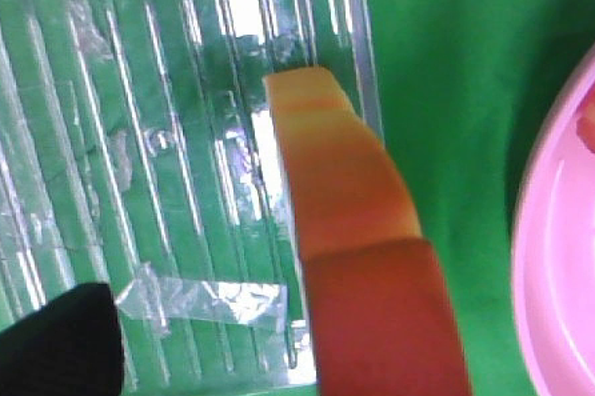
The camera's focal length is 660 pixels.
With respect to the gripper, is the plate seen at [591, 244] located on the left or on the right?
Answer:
right
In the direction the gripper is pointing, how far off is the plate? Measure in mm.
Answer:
about 82 millimeters
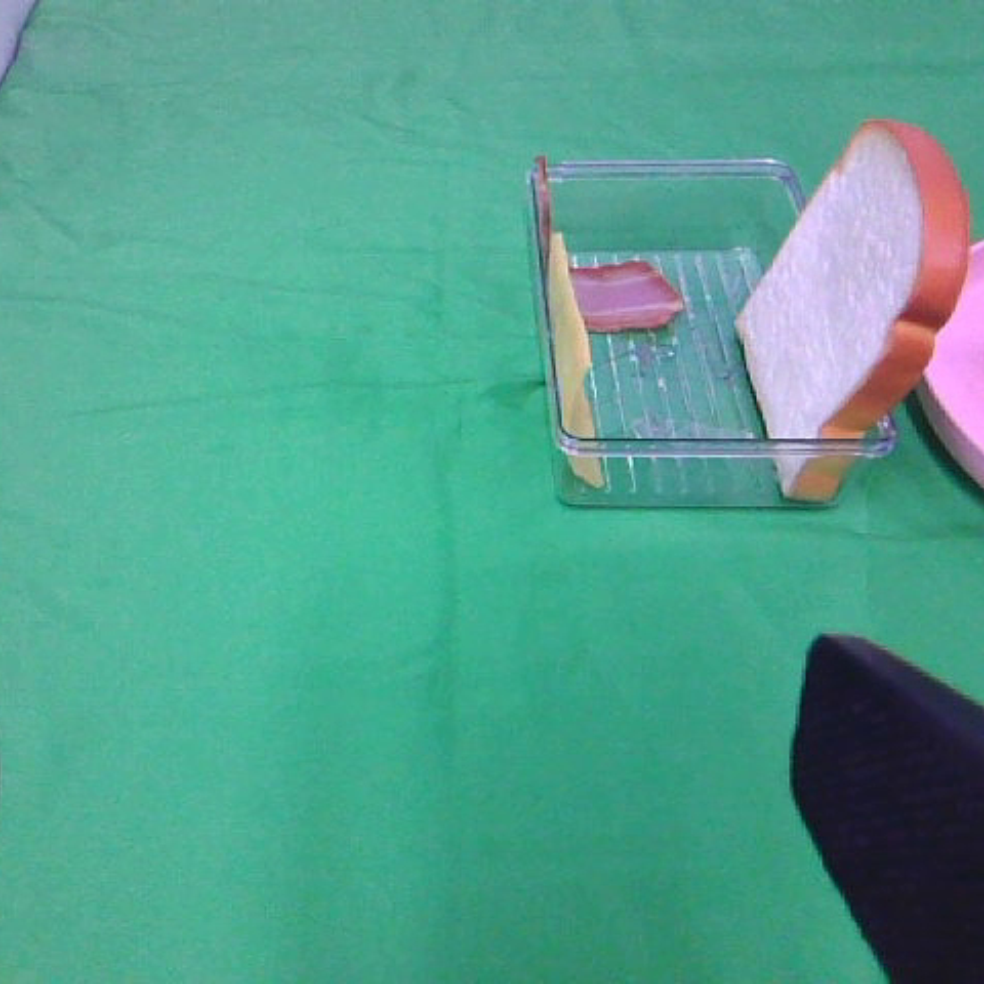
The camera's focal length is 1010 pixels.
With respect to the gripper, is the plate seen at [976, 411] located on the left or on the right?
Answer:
right
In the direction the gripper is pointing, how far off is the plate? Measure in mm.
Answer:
about 331 millimeters
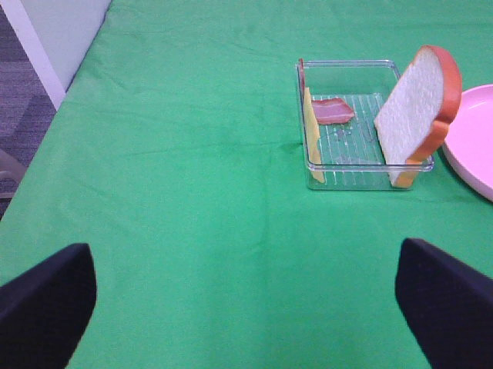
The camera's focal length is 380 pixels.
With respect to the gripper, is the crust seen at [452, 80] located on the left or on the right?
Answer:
right
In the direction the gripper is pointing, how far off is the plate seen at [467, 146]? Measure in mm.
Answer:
about 342 millimeters
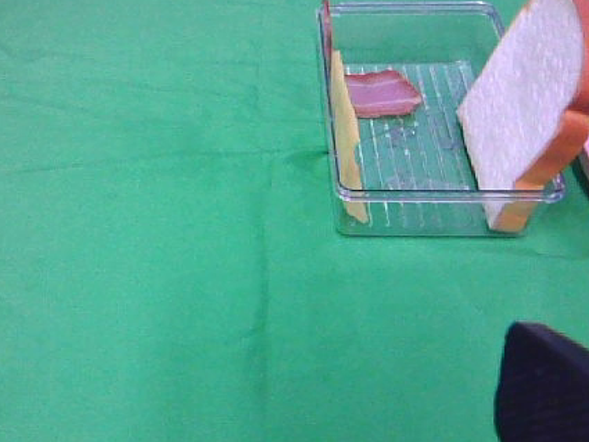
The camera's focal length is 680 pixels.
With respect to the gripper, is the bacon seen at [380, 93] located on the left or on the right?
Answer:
right
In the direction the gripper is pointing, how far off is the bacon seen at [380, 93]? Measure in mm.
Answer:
about 408 millimeters
